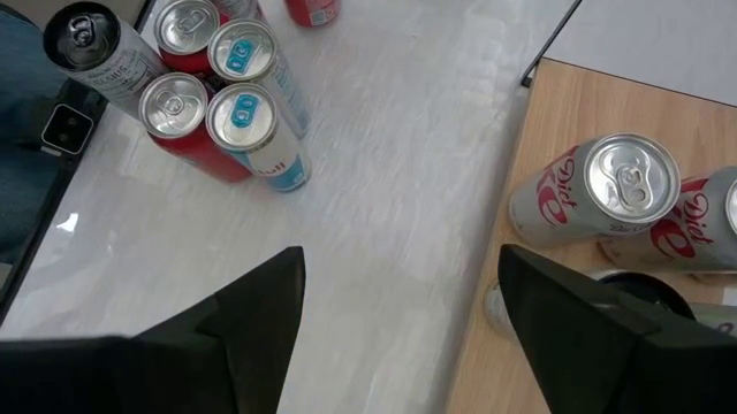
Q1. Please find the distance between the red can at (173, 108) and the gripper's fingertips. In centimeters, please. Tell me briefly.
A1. Around 25.1 centimetres to the red can at (173, 108).

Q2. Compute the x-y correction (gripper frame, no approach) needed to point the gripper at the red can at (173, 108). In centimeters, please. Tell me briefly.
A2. Shift 15.7 centimetres left and 2.6 centimetres up.

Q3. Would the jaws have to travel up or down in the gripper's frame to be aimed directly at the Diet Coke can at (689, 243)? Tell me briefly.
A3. It's down in the gripper's frame.

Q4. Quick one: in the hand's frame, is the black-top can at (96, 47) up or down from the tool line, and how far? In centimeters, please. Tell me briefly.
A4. I'd say 6.9 centimetres up.

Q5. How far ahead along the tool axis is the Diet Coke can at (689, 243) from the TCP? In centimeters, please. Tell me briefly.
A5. 11.2 centimetres more.

